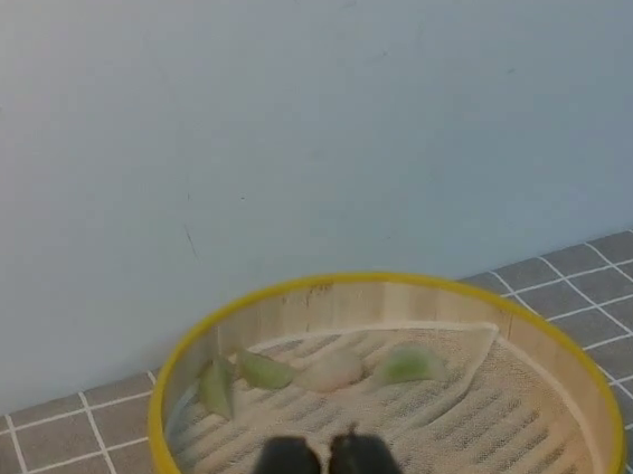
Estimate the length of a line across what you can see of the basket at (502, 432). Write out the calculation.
Real size: about 25.2 cm
Edges: (151, 404), (621, 468)
Apparent size = sqrt((621 - 151)^2 + (468 - 404)^2) = 474 px
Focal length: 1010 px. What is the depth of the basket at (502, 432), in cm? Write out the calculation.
Distance from the camera = focal length * real size / apparent size = 1010 * 25.2 / 474 = 53.7 cm
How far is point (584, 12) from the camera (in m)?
0.719
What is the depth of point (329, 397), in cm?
62.5
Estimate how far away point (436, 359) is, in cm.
65.1
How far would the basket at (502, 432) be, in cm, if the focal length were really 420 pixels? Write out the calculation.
Distance from the camera = focal length * real size / apparent size = 420 * 25.2 / 474 = 22.3 cm
